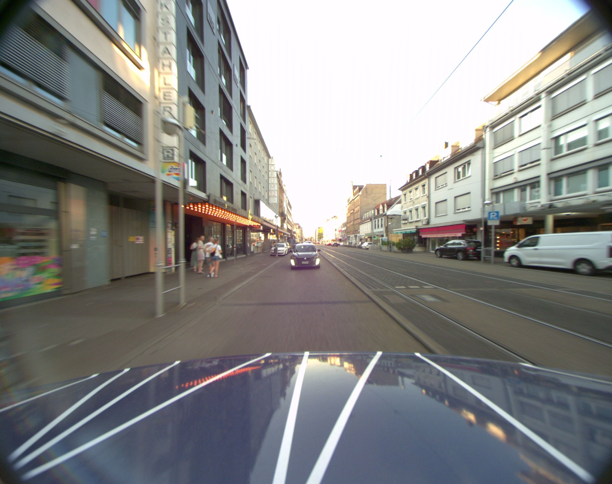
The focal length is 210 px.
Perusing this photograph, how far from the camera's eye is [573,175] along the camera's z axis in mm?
14874

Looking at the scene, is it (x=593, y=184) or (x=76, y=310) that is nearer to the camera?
(x=76, y=310)

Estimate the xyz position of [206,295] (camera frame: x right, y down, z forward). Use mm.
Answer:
(-3243, 1645, 6956)

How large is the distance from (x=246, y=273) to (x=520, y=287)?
445 inches

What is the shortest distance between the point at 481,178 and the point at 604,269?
1399cm

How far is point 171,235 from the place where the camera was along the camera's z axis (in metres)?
10.4

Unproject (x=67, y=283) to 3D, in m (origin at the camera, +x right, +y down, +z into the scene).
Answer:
(-6.49, 1.06, 5.83)

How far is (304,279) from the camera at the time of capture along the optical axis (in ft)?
31.4

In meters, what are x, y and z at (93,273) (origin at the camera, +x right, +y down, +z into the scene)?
(-6.60, 0.88, 6.64)

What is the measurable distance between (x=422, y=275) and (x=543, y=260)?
7.19 meters

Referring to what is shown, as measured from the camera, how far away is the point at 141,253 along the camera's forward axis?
31.5ft

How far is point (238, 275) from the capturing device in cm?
1105

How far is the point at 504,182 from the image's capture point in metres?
18.2

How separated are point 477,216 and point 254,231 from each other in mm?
23569

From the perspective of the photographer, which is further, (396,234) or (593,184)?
(396,234)

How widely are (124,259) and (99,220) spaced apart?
2438 mm

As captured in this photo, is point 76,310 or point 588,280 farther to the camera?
point 588,280

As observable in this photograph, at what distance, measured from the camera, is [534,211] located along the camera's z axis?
624 inches

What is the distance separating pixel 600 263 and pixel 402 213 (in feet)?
95.5

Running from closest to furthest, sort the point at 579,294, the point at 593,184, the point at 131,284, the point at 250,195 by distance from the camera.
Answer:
the point at 579,294, the point at 131,284, the point at 593,184, the point at 250,195

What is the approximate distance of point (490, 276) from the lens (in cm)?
935

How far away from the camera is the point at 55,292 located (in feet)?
18.6

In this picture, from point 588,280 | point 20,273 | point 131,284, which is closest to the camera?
point 20,273
